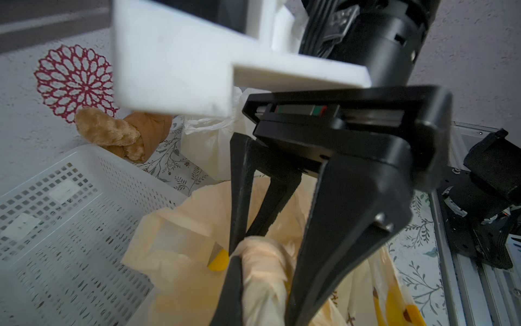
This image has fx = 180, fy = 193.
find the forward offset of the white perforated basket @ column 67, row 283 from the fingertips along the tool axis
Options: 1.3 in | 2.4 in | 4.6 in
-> 4.6 in
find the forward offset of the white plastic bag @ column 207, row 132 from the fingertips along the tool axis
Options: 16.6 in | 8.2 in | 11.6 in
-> 11.6 in
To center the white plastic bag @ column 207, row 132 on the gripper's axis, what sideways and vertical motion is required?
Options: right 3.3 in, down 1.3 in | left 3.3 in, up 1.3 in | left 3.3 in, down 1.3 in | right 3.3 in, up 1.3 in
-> left 3.3 in, down 1.3 in
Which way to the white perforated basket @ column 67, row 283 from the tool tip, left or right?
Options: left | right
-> left
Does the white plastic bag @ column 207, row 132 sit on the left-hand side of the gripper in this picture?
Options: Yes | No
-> Yes
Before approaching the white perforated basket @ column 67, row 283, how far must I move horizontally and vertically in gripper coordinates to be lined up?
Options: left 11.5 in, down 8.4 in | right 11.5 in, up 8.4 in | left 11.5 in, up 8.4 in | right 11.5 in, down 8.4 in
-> left 11.5 in, down 8.4 in
